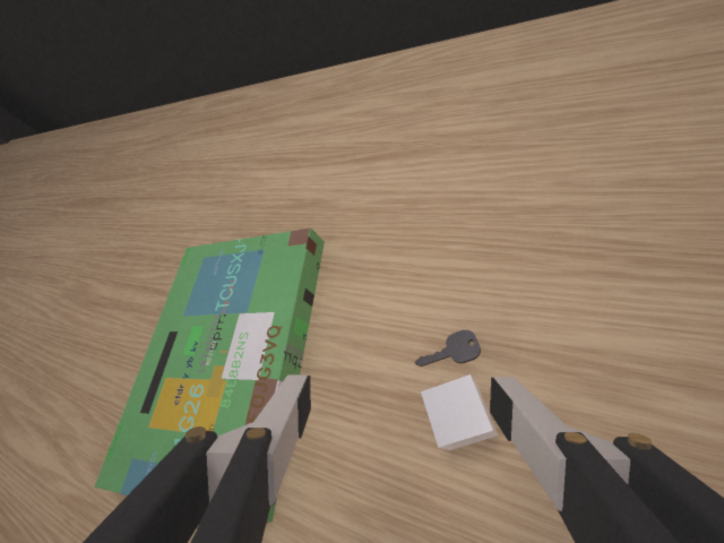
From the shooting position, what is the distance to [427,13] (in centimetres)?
50.0

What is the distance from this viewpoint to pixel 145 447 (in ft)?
0.89

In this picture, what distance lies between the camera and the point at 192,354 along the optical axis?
0.30m

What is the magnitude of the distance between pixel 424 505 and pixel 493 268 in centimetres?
15.5

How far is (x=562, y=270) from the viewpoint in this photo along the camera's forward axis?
0.766 ft

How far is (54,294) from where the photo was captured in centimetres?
48.6

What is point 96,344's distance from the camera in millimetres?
398

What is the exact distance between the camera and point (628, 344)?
0.20 m

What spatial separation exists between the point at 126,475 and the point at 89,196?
505 millimetres

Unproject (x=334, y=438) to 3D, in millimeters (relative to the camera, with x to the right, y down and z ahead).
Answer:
(-19, 113, 243)

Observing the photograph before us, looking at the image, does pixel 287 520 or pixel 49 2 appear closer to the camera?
pixel 287 520

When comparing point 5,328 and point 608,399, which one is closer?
point 608,399

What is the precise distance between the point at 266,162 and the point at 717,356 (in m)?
0.42

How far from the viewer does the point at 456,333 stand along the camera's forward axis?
23.9cm

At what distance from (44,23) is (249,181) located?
0.71 metres

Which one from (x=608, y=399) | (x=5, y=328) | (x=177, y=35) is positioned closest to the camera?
(x=608, y=399)

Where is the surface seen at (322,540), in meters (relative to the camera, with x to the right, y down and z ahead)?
(-0.024, 0.163, 0.217)
